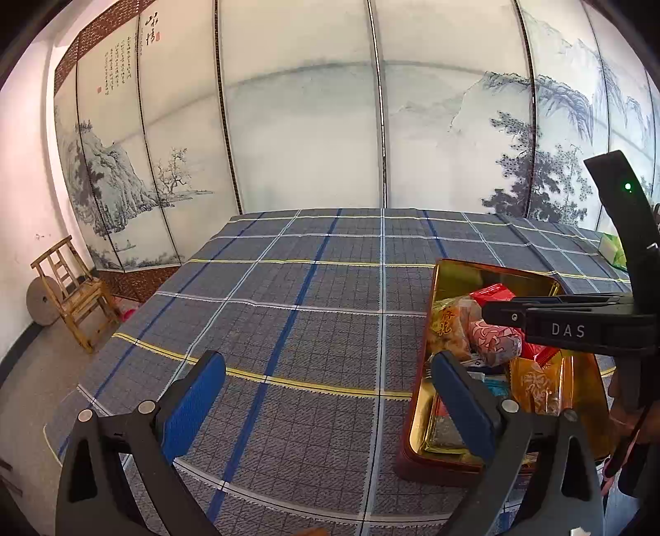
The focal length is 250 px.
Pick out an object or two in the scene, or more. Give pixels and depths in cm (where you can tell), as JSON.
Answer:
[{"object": "painted screen", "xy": [301, 136], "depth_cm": 67.5}, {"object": "tablecloth", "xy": [288, 329], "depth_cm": 27.9}, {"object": "wooden chair", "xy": [76, 292]}]

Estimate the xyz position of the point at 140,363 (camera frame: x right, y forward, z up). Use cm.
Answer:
(-22.9, 23.6, -10.2)

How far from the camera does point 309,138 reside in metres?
0.674

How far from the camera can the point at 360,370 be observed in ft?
0.738

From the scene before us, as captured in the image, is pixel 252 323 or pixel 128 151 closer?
pixel 252 323

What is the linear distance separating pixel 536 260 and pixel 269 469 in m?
0.509

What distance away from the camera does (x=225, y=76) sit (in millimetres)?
575

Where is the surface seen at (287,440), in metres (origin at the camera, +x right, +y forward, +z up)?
(-0.032, 0.170, -0.126)

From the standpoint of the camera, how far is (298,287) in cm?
34.8

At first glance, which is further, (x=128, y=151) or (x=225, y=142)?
(x=128, y=151)

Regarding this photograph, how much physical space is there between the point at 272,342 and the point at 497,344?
8.62 inches

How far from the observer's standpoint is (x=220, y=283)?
1.234 ft

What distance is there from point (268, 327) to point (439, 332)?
0.604ft

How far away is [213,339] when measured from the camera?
0.270 m

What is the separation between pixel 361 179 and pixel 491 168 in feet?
1.371

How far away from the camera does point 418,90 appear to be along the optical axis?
53.5cm

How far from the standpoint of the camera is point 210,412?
19.0 centimetres

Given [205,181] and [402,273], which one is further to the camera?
[205,181]
